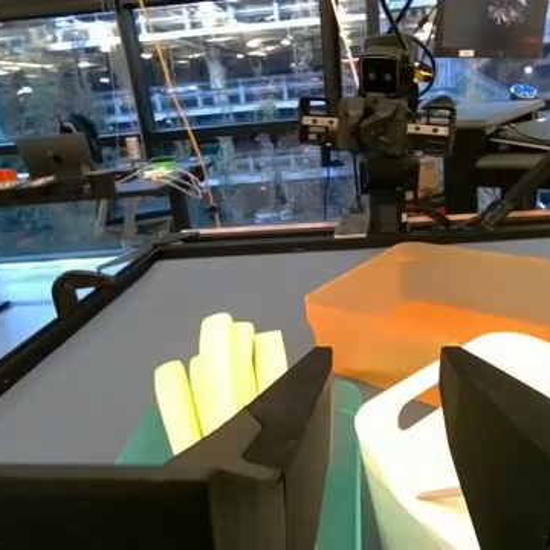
In the pointing direction, the distance still to close between the jaws and the green tray at (145, 451) is 129 mm.
In this camera frame, the fingers aim at the green tray at (145, 451) once they move down.
In this image, the green tray at (145, 451) sits on the gripper's left.
